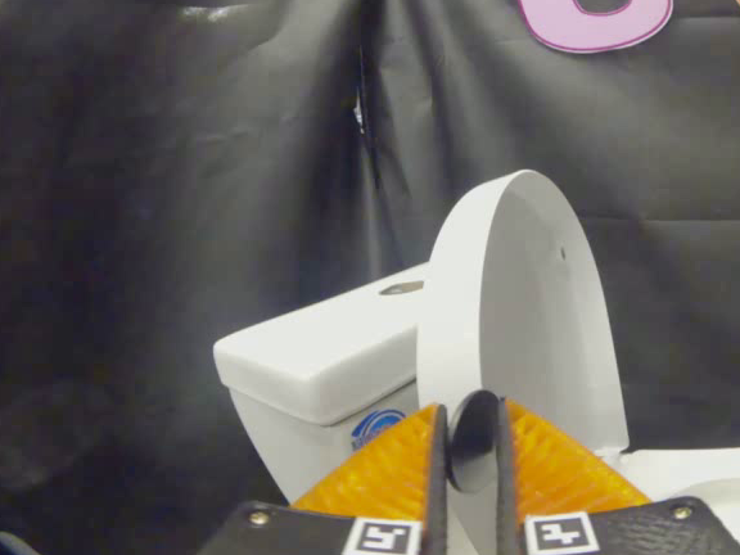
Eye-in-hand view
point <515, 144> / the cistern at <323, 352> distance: 627 mm
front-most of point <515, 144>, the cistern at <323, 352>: the cistern at <323, 352>
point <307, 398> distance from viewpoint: 210 mm
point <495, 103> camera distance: 689 mm
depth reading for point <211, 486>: 547 mm
